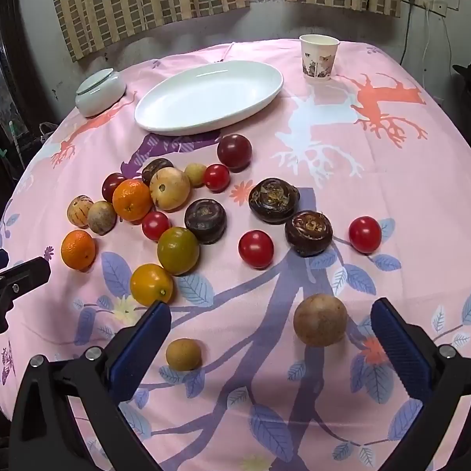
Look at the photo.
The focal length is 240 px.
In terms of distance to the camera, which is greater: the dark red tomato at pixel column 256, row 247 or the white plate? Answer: the white plate
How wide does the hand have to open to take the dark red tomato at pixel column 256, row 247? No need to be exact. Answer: ~3 centimeters
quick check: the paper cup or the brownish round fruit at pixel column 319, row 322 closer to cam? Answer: the brownish round fruit
